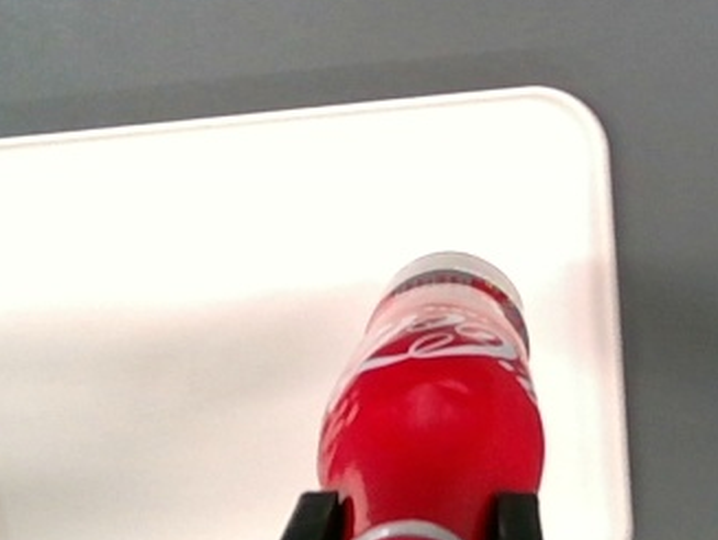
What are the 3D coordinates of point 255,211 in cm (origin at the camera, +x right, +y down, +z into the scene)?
(-5.3, -3.1, 45.6)

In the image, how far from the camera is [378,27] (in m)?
0.42

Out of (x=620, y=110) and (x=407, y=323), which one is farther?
(x=620, y=110)

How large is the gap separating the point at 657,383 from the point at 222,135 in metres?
0.26

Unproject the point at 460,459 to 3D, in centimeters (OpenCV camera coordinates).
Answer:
(1.9, 3.6, 16.0)

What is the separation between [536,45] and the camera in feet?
1.35

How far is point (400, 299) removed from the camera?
0.796 feet

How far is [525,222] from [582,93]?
0.07m

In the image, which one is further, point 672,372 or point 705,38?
point 672,372

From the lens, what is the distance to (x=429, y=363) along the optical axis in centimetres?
18.4

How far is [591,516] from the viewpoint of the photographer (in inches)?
17.96

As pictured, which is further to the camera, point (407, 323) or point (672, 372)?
point (672, 372)

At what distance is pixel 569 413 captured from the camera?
1.467 ft

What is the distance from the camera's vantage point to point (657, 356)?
1.425 ft

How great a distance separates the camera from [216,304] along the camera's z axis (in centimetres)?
47.1

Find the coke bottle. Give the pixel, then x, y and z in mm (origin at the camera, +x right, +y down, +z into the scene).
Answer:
[433,413], at (15, 29, 170)

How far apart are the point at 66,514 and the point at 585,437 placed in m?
0.30

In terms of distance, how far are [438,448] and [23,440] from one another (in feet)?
1.34
